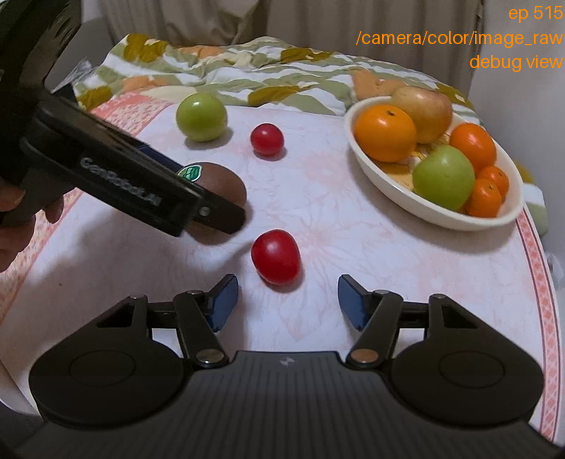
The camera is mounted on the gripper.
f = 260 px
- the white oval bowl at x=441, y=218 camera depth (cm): 16.8
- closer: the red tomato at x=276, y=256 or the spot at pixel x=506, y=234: red tomato at x=276, y=256
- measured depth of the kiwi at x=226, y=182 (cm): 17.6
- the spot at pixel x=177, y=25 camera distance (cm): 105.0
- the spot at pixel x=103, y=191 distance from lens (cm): 8.5
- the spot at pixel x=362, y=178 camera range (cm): 23.3
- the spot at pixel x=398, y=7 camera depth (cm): 88.0
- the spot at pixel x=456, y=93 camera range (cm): 82.8
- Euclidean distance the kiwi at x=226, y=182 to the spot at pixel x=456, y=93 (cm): 109.6
